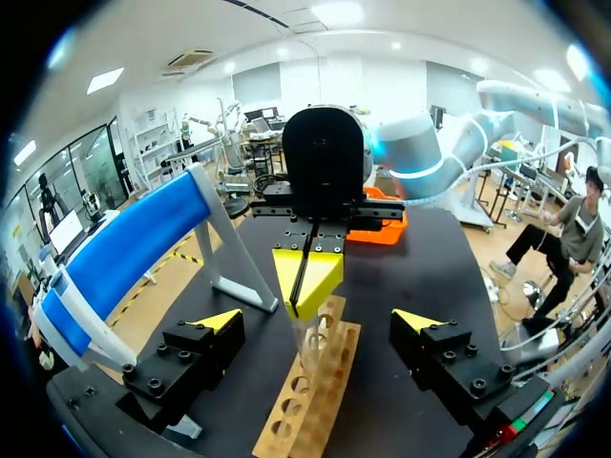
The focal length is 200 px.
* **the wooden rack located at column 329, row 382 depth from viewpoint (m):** 0.24
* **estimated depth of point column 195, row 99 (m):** 3.57
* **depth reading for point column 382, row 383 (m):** 0.24
